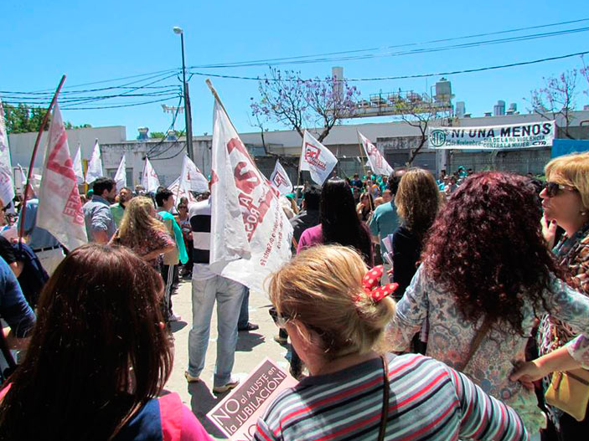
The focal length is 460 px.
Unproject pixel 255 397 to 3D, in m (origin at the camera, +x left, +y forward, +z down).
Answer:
(0.16, 1.89, 0.73)

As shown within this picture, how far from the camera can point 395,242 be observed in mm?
3081

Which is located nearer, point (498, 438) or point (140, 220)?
point (498, 438)

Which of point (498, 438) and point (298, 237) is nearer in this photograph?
point (498, 438)

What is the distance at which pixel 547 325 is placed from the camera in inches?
87.3

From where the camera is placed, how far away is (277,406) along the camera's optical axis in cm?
120

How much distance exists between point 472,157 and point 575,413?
2234cm

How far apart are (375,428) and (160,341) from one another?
64 cm

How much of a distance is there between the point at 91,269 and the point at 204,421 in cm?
302

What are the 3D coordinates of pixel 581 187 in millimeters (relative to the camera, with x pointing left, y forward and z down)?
(-1374, 2153, -156)

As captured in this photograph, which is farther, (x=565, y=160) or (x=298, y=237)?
(x=298, y=237)

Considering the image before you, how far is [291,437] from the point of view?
1144 millimetres

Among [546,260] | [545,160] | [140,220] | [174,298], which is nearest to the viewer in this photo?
[546,260]

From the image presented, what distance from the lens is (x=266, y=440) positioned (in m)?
1.17

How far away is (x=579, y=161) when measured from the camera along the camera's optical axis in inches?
85.8

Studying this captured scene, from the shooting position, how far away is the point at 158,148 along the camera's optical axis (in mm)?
30216

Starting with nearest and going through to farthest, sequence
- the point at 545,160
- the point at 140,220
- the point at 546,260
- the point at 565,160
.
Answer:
1. the point at 546,260
2. the point at 565,160
3. the point at 140,220
4. the point at 545,160

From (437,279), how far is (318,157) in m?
8.43

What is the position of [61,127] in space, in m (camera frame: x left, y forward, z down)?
(2.08, 4.09, -0.83)

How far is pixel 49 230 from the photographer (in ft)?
13.0

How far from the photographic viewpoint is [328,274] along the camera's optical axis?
4.22ft

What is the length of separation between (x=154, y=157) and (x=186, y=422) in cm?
3077

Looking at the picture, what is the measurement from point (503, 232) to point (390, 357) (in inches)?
32.3
